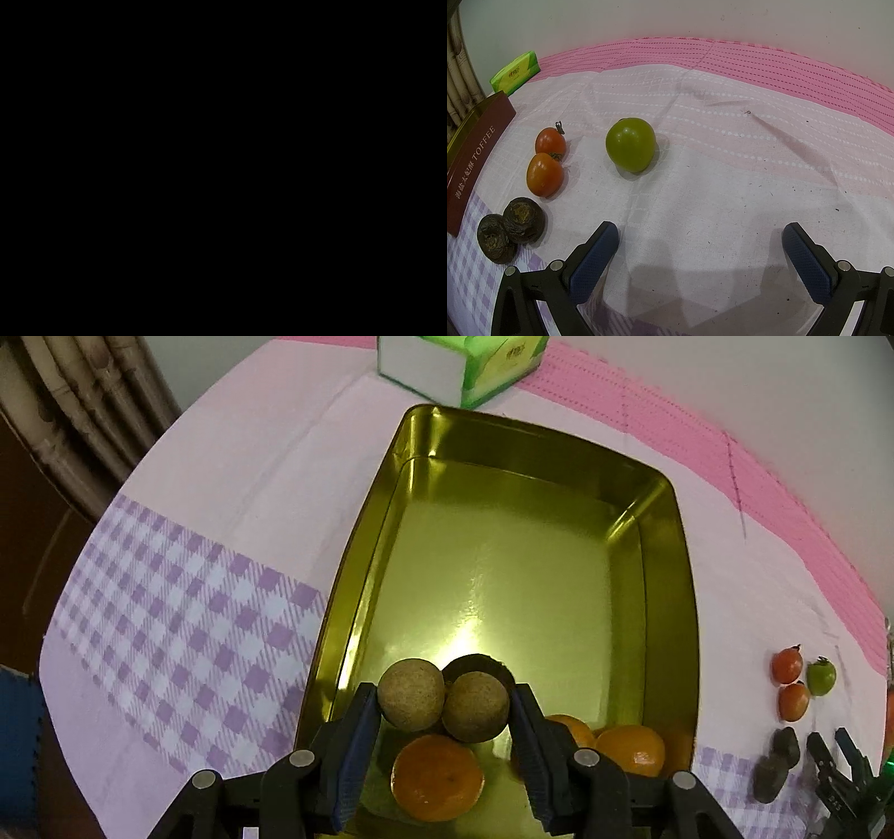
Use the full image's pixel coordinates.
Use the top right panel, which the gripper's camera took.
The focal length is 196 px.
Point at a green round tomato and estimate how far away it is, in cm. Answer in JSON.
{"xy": [631, 144], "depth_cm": 11.7}
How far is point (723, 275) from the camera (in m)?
0.096
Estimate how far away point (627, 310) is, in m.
0.081
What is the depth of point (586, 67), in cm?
26.4
